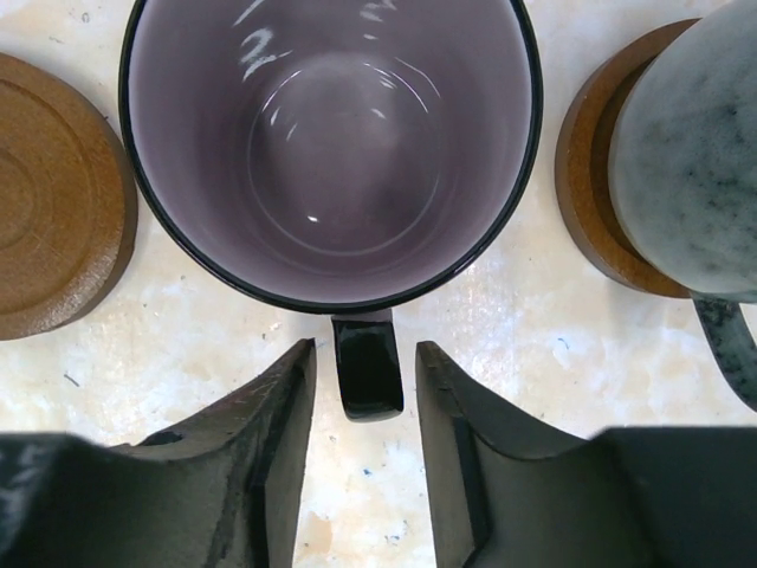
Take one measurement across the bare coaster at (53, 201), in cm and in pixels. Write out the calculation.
Actual size: about 8.9 cm
Edges: (68, 85), (68, 320)
Size in the image = 320 - 85 = 235 px
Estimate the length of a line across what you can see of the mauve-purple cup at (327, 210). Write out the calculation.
Actual size: about 7.9 cm
Edges: (153, 210), (512, 210)
Size in the image = 512 - 153 = 359 px
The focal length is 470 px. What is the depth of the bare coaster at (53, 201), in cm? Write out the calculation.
Distance from the camera = focal length * actual size / size in the image = 470 * 8.9 / 235 = 17.8 cm
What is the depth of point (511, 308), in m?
0.198
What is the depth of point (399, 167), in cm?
18.0
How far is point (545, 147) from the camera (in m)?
0.191
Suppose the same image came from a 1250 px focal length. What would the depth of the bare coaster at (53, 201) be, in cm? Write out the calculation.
Distance from the camera = focal length * actual size / size in the image = 1250 * 8.9 / 235 = 47.3 cm
